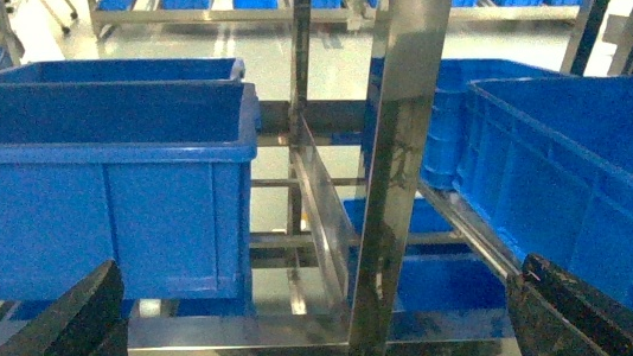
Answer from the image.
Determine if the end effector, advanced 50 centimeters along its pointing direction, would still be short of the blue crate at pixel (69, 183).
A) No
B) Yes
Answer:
A) No
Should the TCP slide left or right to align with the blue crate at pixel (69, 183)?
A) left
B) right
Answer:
A) left
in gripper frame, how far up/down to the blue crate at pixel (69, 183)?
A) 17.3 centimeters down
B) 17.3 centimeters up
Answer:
A) 17.3 centimeters down
